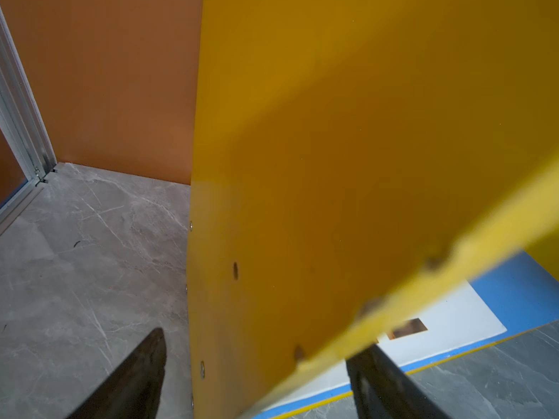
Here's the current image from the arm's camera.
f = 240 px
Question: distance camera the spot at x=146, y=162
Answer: Around 45.8 cm.

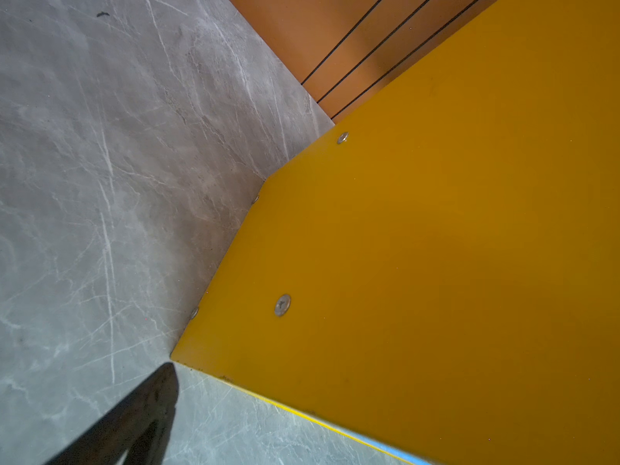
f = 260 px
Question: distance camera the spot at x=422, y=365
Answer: Around 6.7 cm.

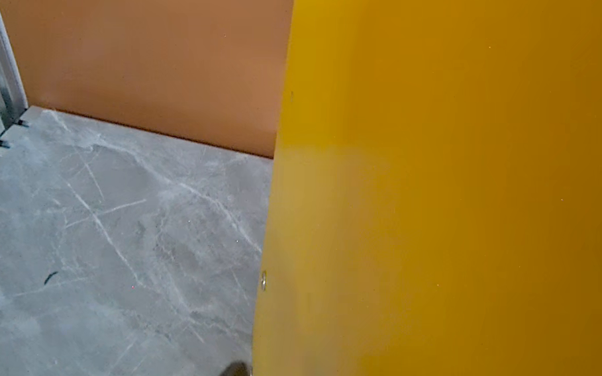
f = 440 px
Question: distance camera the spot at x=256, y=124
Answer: Around 51.7 cm.

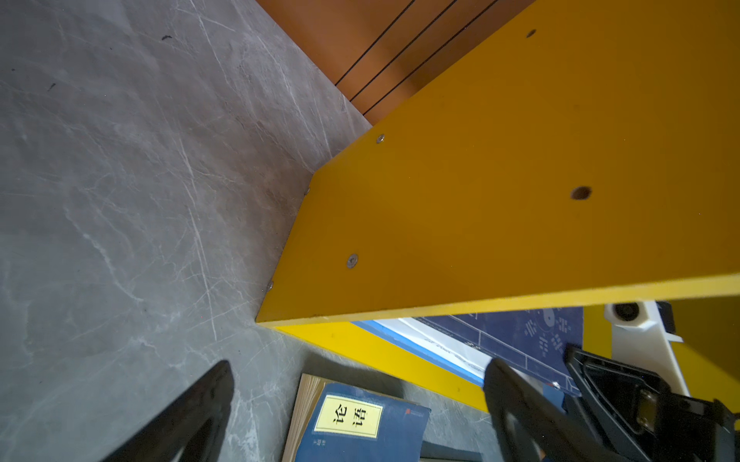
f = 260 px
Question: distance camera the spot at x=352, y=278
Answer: Around 17.9 cm.

